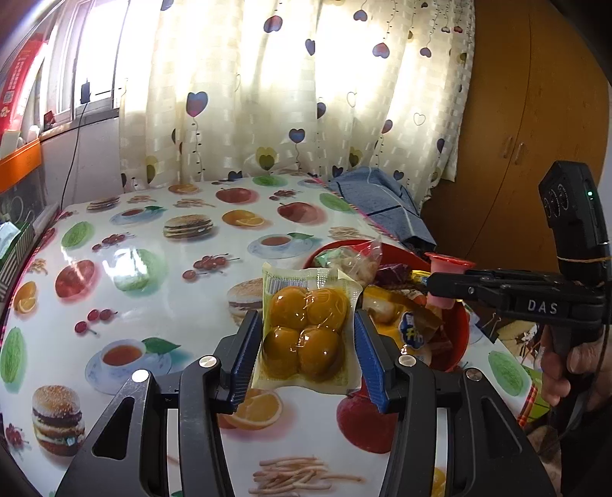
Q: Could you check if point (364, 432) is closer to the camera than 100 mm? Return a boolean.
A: False
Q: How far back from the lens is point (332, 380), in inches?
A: 4.4 in.
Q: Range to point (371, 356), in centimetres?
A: It's about 8.3 cm away.
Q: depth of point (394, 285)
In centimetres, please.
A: It's 26.5 cm away.
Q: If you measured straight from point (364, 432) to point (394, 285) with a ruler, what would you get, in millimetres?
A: Somewhere around 170 mm.
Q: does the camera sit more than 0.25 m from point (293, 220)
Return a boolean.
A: True
